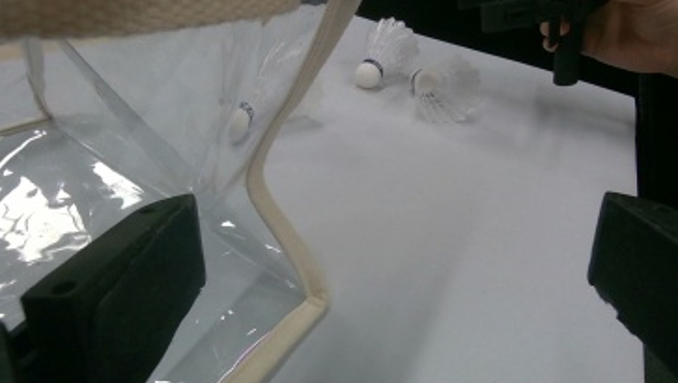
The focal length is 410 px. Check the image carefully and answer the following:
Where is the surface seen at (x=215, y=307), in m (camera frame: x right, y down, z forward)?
(-0.055, 0.052, 0.184)

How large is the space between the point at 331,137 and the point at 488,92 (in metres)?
0.229

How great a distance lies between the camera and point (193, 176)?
26.0cm

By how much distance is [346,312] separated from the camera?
0.190 metres

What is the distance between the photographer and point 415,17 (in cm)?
65.9

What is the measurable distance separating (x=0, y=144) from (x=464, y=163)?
0.316 meters

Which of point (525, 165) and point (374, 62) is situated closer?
point (525, 165)

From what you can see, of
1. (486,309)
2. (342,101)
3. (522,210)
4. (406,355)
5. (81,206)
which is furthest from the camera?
(342,101)

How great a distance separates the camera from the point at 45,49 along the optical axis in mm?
262

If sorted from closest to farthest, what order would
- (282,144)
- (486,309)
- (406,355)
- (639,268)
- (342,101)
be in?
(639,268) < (406,355) < (486,309) < (282,144) < (342,101)

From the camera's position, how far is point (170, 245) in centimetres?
7.8

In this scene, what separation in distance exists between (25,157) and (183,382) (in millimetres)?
190

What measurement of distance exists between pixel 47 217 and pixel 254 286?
0.117 metres

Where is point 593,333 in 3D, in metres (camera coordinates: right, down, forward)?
(0.127, 0.071, 0.198)

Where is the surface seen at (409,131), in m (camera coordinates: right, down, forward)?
(0.062, -0.052, 0.349)

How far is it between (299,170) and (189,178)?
0.231ft

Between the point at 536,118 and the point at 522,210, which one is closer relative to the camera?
the point at 522,210

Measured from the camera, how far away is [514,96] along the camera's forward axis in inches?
17.83

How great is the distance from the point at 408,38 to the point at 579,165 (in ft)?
0.690

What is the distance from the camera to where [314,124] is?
1.104ft

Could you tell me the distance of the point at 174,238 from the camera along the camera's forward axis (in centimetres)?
8.0

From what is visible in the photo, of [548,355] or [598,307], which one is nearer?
[548,355]

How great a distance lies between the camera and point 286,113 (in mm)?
156
